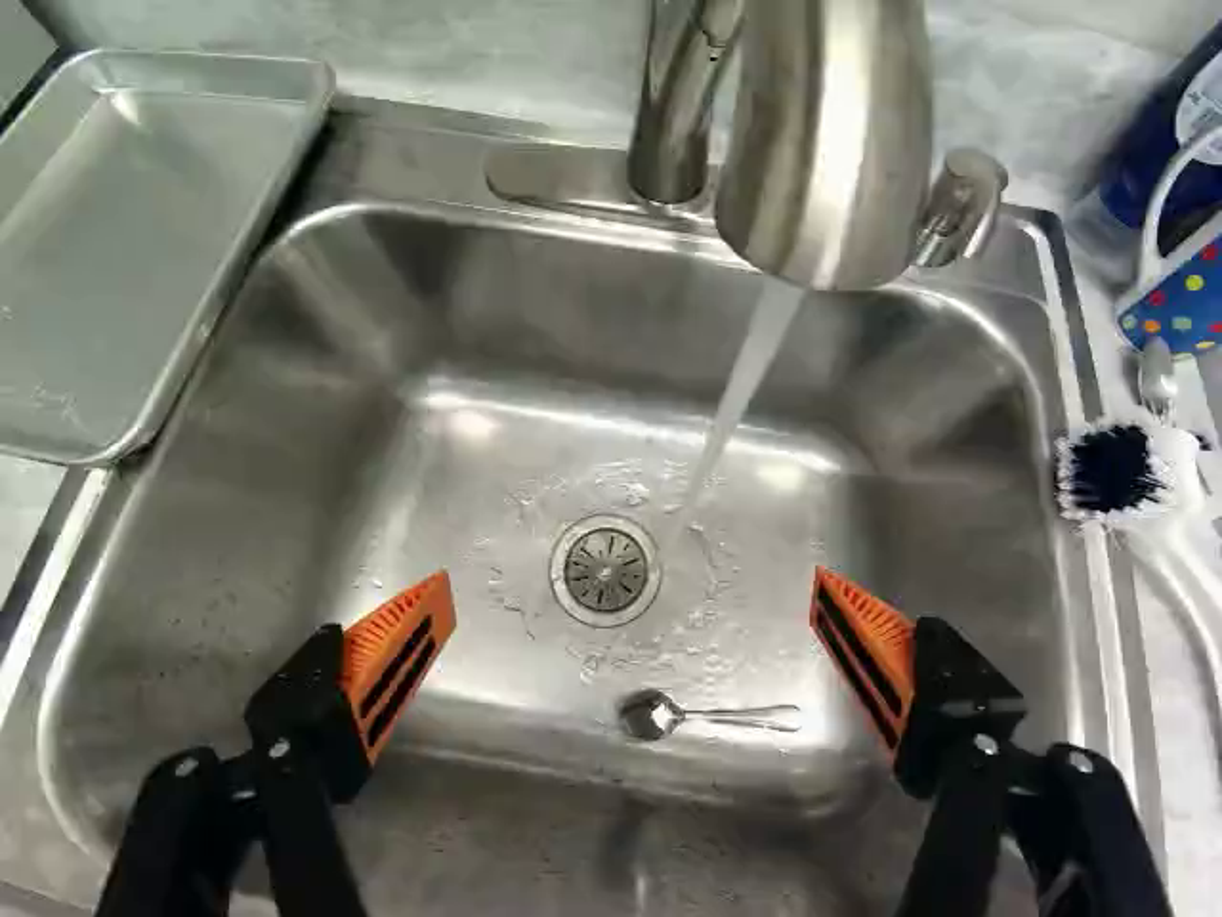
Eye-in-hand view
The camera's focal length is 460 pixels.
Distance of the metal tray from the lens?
Approximately 0.328m.

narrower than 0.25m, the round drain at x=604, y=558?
Yes

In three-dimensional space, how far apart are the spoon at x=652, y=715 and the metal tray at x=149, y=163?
approx 0.610m

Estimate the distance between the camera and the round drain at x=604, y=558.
It's roughly 0.472m from the lens.

